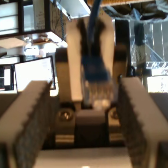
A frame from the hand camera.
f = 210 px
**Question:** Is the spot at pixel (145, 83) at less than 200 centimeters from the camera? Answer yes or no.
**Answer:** No

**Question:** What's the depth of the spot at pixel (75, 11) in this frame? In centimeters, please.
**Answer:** 189.8 centimeters

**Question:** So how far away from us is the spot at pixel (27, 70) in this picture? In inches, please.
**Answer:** 86.4 inches

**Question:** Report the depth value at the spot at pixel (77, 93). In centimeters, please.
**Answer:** 11.4 centimeters

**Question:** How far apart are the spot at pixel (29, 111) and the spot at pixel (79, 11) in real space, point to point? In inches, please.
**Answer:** 76.2 inches

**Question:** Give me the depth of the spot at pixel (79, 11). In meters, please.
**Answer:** 1.895 meters

